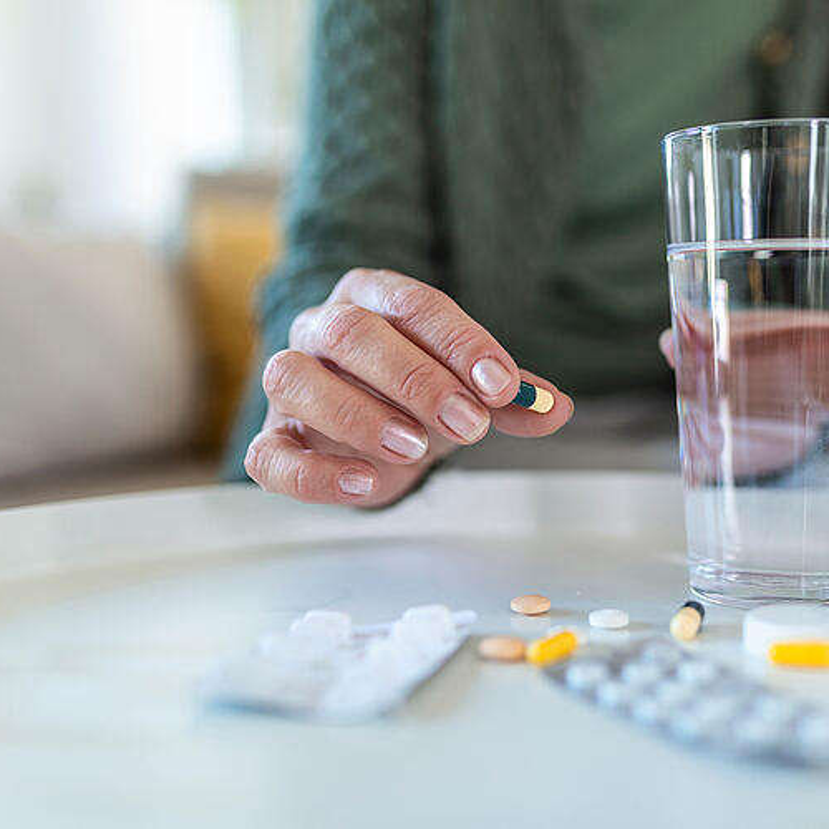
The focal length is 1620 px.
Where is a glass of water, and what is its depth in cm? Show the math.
Position in the image: (778, 349)
Endpoints: (771, 601), (781, 120)
Size in pixels = sqrt((781 - 771)**2 + (601 - 120)**2) = 481 px
Physical size ~ 14.7 cm
Depth = focal length * physical size / size in pixels = 1620 * 14.7 / 481 = 49.5 cm
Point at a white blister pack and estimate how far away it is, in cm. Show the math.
Position in the image: (340, 665)
Endpoints: (201, 692), (466, 635)
Size in pixels = sqrt((466 - 201)**2 + (692 - 635)**2) = 271 px
Physical size ~ 7.2 cm
Depth = focal length * physical size / size in pixels = 1620 * 7.2 / 271 = 43.0 cm
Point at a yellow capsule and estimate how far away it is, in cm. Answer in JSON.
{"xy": [804, 654], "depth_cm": 44.0}
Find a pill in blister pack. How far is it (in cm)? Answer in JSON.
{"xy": [715, 705], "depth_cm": 39.2}
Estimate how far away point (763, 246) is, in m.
0.484
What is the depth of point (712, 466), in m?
0.511
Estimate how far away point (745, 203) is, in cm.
48.3
